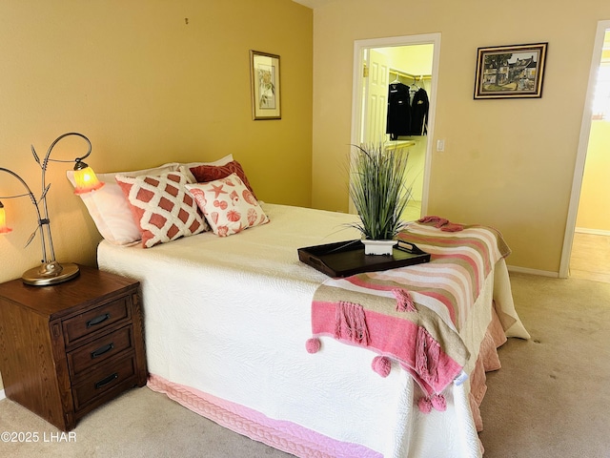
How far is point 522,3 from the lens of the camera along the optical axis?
3.38m

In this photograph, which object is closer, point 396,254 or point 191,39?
point 396,254

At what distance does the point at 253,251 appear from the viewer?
218 centimetres

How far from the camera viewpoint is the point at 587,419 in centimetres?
196

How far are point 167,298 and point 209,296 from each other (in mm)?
280

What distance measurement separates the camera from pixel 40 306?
5.90 ft

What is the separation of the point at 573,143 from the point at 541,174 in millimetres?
318

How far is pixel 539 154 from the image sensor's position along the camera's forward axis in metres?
3.55

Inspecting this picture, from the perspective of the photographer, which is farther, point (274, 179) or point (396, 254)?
point (274, 179)

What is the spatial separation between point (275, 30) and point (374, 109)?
1338 mm

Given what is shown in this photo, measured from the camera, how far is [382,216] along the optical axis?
6.15 feet

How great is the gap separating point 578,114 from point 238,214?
2.79 metres

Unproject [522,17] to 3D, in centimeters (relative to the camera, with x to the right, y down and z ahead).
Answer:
(172, -167, 340)

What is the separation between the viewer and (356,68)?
13.8 ft

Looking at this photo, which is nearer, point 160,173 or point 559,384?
point 559,384

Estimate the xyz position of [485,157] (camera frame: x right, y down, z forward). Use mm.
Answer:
(1577, -620, 3750)

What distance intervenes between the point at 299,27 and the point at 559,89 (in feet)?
7.64

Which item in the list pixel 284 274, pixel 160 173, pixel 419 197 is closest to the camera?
pixel 284 274

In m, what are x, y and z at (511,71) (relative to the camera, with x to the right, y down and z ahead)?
(1.68, -1.28, 3.50)

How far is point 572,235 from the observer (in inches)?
140

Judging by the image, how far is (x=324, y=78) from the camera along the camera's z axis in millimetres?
4398

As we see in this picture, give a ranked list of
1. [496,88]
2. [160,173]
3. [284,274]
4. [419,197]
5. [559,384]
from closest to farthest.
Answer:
[284,274] → [559,384] → [160,173] → [496,88] → [419,197]

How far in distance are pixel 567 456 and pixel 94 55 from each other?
2.99m
